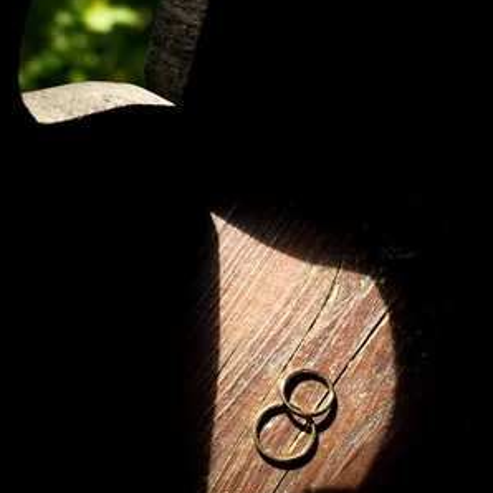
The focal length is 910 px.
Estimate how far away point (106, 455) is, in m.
0.285
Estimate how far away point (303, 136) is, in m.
0.338
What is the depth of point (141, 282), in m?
0.304
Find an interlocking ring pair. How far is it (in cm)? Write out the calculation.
Position in the image: (293, 414)
Endpoints: (270, 460), (316, 371)
Size in pixels = √((316 − 270)² + (460 − 371)²) = 100 px
Actual size ≈ 3.2 cm
Depth = focal length × actual size ÷ size in pixels = 910 × 3.2 ÷ 100 = 29.1 cm
